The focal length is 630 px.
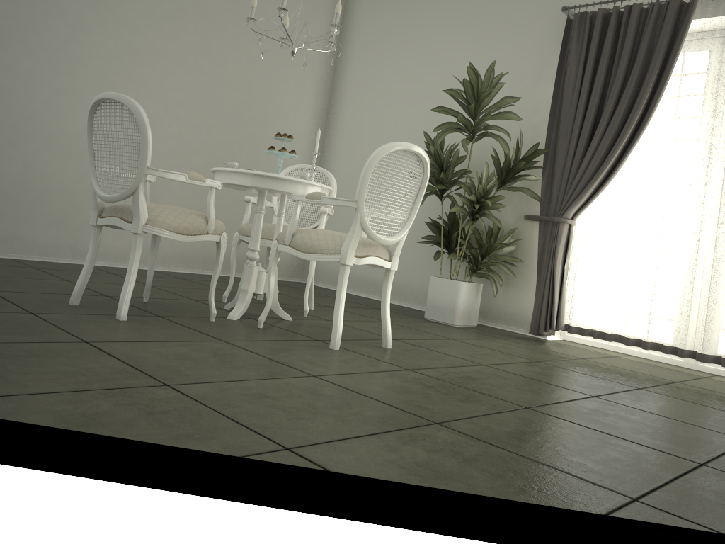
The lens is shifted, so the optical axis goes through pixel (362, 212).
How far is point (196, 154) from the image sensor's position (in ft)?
19.6

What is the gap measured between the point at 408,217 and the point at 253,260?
3.15ft

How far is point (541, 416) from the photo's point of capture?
7.54ft

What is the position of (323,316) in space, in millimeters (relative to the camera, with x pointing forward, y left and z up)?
(4262, 263, -705)

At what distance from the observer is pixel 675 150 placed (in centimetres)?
441

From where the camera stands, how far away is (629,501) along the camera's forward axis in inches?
60.3

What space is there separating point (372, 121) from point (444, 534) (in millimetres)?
5480

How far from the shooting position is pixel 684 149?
4.44 metres

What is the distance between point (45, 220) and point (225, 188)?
1714 millimetres

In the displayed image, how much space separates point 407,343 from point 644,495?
2.04 metres

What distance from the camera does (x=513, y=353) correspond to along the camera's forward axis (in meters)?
3.88

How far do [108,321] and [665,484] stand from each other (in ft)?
7.54

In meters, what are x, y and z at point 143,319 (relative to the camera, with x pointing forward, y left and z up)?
(3.06, 1.07, -0.52)

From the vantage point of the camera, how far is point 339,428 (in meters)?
1.76

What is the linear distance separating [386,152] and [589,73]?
8.15 ft

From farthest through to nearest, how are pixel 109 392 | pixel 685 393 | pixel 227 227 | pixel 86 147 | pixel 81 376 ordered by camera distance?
pixel 227 227
pixel 86 147
pixel 685 393
pixel 81 376
pixel 109 392

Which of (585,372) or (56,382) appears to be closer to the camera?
(56,382)

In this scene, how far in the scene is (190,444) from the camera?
146 cm

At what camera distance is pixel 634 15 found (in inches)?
181

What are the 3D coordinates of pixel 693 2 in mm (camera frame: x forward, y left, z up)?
(4315, -2285, 1452)

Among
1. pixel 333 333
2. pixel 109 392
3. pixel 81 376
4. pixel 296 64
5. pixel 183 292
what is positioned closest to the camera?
pixel 109 392

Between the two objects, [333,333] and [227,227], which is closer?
[333,333]

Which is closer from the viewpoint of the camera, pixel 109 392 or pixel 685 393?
pixel 109 392
